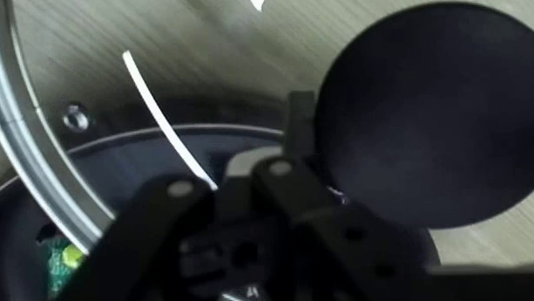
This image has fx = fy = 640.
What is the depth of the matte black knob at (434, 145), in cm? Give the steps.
Physical span ~ 5.4 cm
Endpoints: (416, 228), (467, 3)
Span in pixels = sqrt((467 - 416)**2 + (228 - 3)**2) = 231 px
Distance = focal length * physical span / span in pixels = 640 * 5.4 / 231 = 15.0 cm
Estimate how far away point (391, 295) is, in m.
0.08
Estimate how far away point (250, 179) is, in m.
0.12
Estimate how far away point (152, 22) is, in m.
0.33
